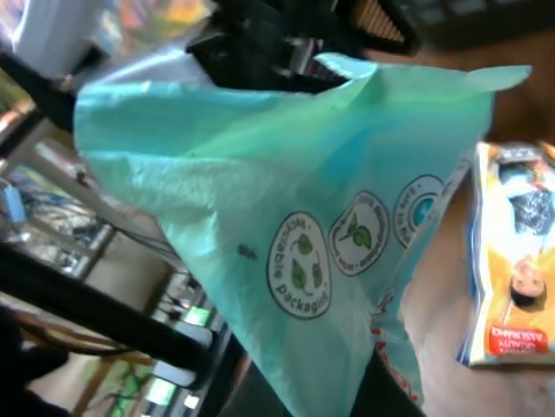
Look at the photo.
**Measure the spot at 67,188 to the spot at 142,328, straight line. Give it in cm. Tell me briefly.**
The 3D distance between the spot at 67,188 and the spot at 142,328 comes to 140.7 cm.

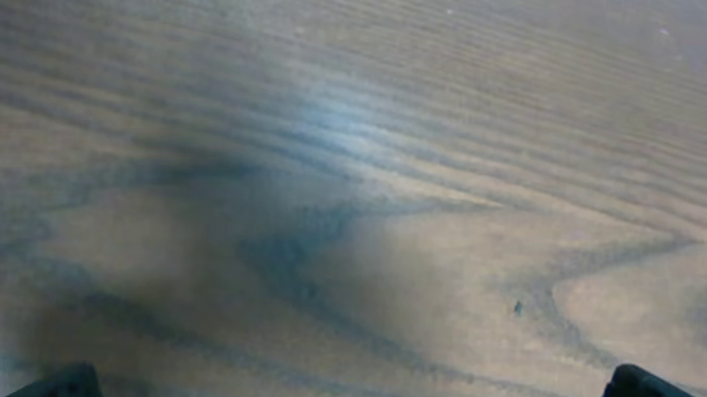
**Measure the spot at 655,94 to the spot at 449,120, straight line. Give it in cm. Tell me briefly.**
The 3D distance between the spot at 655,94 and the spot at 449,120 comes to 13.9 cm.

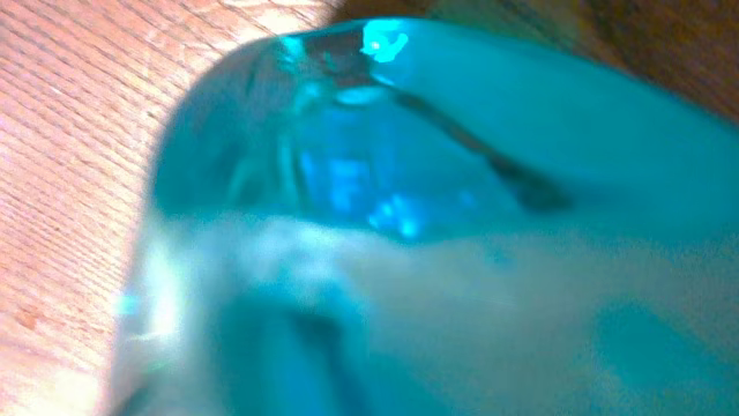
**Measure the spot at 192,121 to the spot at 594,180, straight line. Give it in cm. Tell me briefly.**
The 3D distance between the spot at 192,121 and the spot at 594,180 comes to 9.2 cm.

